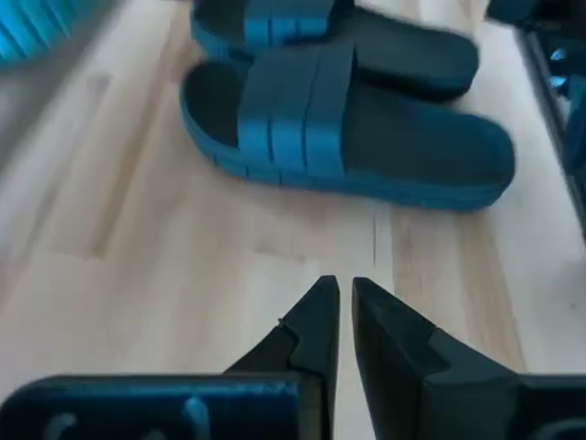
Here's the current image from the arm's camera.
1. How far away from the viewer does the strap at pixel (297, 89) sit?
Approximately 24 cm
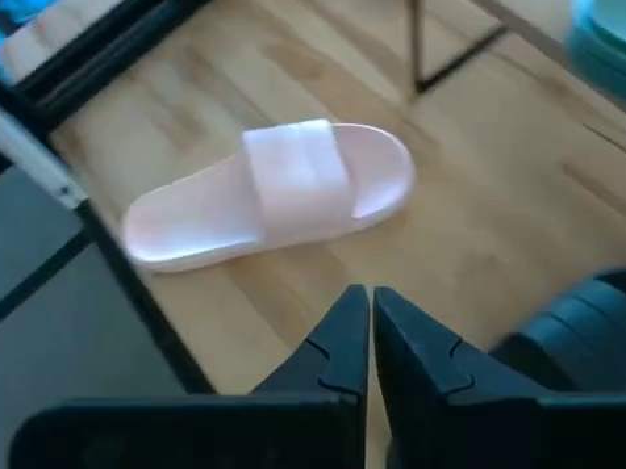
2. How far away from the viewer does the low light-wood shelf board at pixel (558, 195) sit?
Approximately 34 cm
